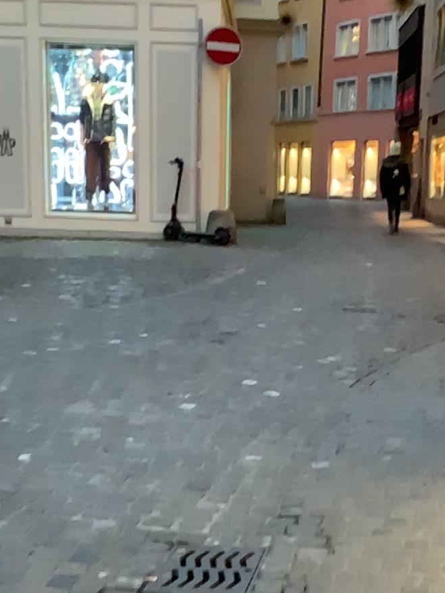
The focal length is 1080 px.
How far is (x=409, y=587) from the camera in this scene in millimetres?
3043

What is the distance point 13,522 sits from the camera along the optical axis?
362 cm

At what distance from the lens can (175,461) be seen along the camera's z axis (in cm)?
434

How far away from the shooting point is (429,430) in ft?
15.4

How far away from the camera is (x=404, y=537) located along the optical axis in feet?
11.3
